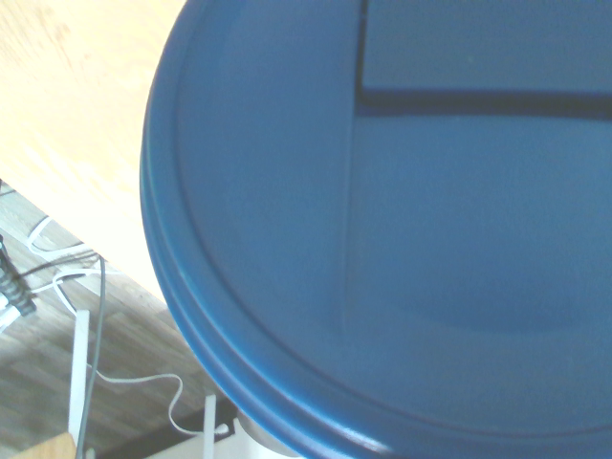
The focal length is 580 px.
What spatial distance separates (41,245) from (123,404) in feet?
2.189

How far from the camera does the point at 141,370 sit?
174.9 centimetres

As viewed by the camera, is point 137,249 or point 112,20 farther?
point 137,249

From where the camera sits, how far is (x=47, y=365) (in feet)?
5.767

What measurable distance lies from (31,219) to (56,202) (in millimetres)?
1065

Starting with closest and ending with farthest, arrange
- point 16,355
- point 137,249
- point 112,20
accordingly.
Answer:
point 112,20 < point 137,249 < point 16,355

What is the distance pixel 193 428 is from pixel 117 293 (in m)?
0.785

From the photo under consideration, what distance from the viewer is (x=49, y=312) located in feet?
5.174

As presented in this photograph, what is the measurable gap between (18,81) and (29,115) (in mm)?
24

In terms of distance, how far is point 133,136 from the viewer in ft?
1.264

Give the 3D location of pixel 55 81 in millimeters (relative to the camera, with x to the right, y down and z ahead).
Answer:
(-149, -84, 346)

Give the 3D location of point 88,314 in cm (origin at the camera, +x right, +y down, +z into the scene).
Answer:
(-59.2, 24.4, 158.1)

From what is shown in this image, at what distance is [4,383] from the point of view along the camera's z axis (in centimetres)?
177.7

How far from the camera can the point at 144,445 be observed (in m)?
2.048

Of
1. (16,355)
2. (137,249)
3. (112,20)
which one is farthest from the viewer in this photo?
(16,355)

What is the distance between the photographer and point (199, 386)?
74.49 inches

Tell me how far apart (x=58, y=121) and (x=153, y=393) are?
164.0 cm

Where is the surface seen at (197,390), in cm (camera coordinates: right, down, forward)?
(-36.0, 54.6, 190.8)

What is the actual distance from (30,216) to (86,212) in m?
1.055

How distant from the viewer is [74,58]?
33.8cm

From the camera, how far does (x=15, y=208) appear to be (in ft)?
4.393

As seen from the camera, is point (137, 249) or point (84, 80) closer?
point (84, 80)
